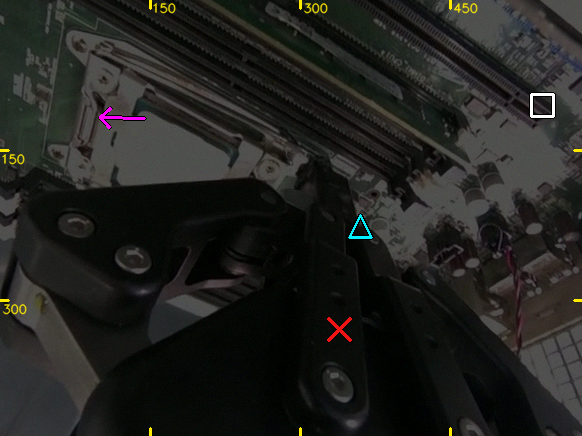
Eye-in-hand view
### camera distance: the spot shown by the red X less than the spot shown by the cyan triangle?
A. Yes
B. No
A

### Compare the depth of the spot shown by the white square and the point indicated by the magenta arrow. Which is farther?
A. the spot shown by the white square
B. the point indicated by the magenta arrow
B

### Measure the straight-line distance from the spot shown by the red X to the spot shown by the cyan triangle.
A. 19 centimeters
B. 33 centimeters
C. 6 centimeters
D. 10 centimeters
C

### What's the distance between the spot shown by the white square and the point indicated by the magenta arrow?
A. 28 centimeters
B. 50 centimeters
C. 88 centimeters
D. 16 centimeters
D

